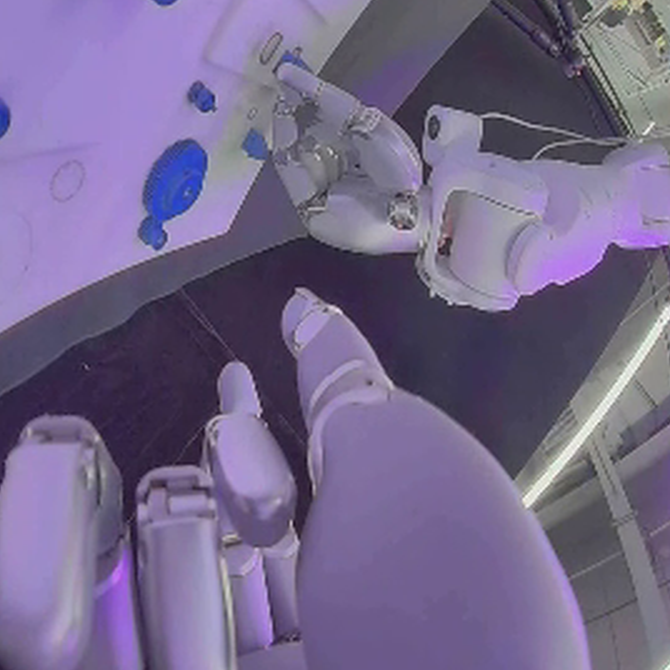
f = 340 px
Ranking the spot at pixel [466, 371] and the spot at pixel [131, 123] by distance from the camera, which comes out farther? Answer: The spot at pixel [466, 371]
I want to know how far the spot at pixel [466, 371] is from the spot at pixel [476, 346]. No need to be exact. Say it as you would aloud. Answer: Eight centimetres
Taking 40 centimetres as the threshold, is the spot at pixel [131, 228] beyond it from the camera? True or false? Answer: False
Between the spot at pixel [196, 371] and the spot at pixel [161, 188], which is at greater depth? Answer: The spot at pixel [196, 371]
So how far away from us is the spot at pixel [528, 356] in this picture? No need to be exact. Say it as you would aloud. Answer: One hundred twelve centimetres
Camera-to-spot at pixel [476, 346] range? No need to be exact. Say it as you would aloud. Answer: One hundred eight centimetres
